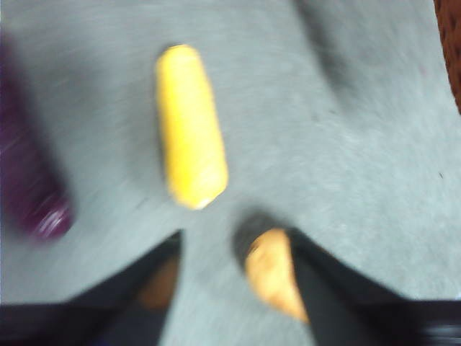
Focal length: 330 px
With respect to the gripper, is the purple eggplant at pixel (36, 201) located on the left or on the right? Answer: Left.
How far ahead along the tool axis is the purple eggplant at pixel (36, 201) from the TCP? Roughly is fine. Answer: 8cm.
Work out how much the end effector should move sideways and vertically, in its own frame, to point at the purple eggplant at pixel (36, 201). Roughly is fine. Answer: Left 13cm; down 2cm.
